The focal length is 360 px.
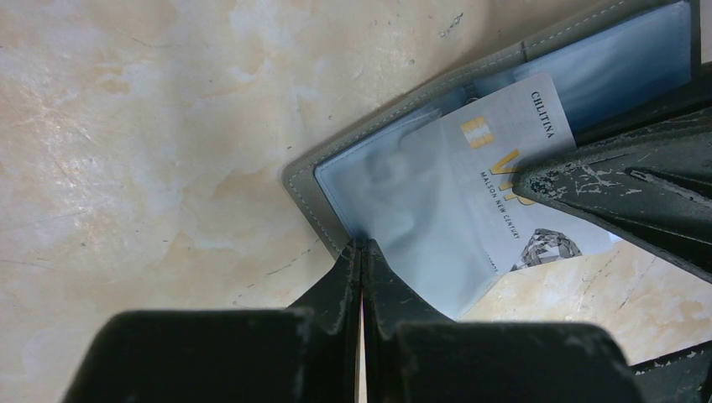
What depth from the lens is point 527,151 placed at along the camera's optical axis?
0.429 ft

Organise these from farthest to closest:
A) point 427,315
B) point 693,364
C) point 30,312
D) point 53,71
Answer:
point 693,364
point 30,312
point 53,71
point 427,315

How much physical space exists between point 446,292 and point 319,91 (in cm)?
10.2

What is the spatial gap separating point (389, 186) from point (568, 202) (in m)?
0.065

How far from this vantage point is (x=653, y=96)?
12.8cm

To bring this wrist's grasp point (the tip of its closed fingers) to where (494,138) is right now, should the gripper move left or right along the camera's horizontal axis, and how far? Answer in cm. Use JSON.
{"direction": "right", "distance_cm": 4.8}

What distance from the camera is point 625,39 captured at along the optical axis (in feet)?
0.402

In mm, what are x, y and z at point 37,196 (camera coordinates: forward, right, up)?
(115, -104, 1)

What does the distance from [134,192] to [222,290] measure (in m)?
0.050

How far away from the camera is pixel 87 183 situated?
0.118 meters

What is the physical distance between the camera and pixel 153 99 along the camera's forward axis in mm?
114

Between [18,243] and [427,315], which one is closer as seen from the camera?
[427,315]

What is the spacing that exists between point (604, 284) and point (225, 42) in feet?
0.788

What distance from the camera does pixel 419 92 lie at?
13.8 centimetres

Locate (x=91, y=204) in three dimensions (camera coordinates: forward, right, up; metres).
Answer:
(0.121, -0.091, -0.001)

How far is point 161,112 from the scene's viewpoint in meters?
0.116

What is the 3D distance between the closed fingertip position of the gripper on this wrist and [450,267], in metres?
0.040

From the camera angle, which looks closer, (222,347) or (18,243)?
(222,347)

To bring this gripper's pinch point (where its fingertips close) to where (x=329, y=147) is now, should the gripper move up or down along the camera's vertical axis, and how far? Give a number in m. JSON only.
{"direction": "up", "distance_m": 0.040}

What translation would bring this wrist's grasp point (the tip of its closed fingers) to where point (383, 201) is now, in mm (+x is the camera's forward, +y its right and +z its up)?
(-6, 8, 19)

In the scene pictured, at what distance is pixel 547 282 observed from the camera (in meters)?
0.204

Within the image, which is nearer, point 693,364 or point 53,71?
point 53,71

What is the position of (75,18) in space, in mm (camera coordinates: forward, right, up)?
(101, -81, 52)

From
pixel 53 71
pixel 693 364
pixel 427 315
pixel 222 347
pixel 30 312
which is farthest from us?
pixel 693 364

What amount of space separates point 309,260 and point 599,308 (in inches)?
7.61

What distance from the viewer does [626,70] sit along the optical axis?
12.6 cm

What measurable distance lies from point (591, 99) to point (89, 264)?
0.189 m
